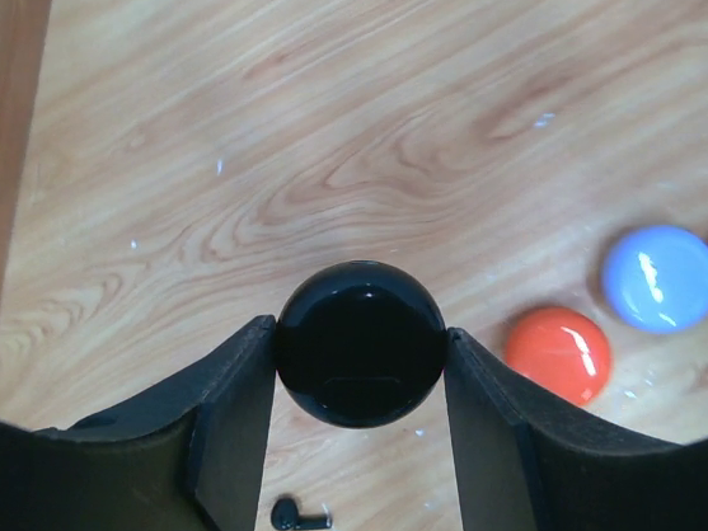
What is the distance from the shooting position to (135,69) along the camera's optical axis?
10.42 inches

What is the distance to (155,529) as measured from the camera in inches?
2.58

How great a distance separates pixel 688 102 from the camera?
0.231m

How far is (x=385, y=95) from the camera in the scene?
9.80 inches

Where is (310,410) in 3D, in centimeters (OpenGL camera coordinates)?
(-1.2, -4.1, -13.9)

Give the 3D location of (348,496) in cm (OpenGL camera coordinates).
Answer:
(-0.3, -12.5, -26.6)

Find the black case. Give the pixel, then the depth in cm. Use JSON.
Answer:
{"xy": [360, 342], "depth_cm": 13.2}

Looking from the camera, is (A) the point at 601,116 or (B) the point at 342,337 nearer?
(B) the point at 342,337

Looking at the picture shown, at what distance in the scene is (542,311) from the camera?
23.4 cm

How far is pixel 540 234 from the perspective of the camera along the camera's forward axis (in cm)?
24.4

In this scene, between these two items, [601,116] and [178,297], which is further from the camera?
[178,297]

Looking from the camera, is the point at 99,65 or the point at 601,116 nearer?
the point at 601,116

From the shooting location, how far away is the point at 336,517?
26.8 centimetres

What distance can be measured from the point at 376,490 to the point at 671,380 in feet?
0.527

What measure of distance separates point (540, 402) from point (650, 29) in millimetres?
225

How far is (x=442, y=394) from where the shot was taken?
25.6 centimetres

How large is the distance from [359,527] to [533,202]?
0.195 metres

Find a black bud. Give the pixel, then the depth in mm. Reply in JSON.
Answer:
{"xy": [299, 517], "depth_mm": 268}

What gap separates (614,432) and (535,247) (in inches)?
7.26
